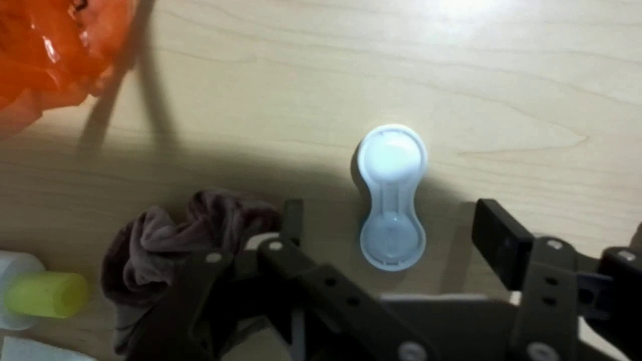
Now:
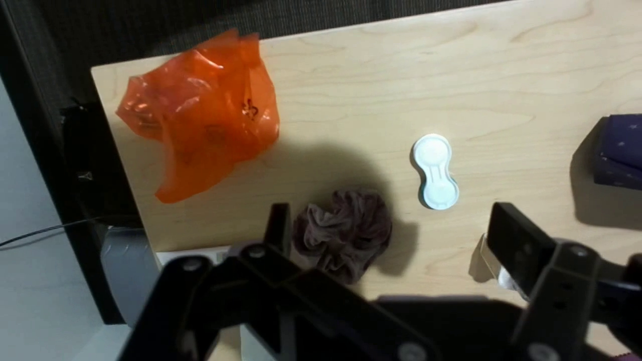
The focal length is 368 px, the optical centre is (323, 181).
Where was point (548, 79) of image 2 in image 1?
[627, 72]
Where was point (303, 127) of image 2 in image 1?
[173, 60]
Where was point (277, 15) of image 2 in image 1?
hidden
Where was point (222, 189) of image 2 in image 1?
[10, 145]
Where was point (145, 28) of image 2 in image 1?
out of view
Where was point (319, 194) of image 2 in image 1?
[181, 194]
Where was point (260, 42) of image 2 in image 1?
out of view
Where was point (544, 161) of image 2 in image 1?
[587, 225]
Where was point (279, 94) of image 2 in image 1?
out of view
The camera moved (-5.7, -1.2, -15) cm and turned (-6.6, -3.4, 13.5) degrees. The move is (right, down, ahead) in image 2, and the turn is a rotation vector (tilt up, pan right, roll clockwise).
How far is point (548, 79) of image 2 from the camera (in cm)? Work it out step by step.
Same point in image 1: (627, 72)
Lens distortion: small
Without the rotation = (627, 72) rotated by (6.6, 3.4, -13.5) degrees = (641, -63)
Disparity in y = -63 - 79 = -142 px
Pixels from centre = -63 - 181 = -244 px
Depth = (focal length * move down - pixels from centre * move ahead) / disparity = (368 * (-1.2) - (-244) * (-15)) / (-142) = (-441.6 - 3660) / (-142) = -4101.6 / (-142) = 28.9 cm
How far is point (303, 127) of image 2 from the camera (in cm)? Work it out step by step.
Same point in image 1: (173, 60)
Lens distortion: small
Without the rotation = (173, 60) rotated by (6.6, 3.4, -13.5) degrees = (163, 52)
Disparity in x = 163 - 303 = -140 px
Pixels from centre = 163 - 323 = -160 px
Depth = (focal length * move right - pixels from centre * move ahead) / disparity = (368 * (-5.7) - (-160) * (-15)) / (-140) = (-2097.6 - 2400) / (-140) = -4497.6 / (-140) = 32.1 cm
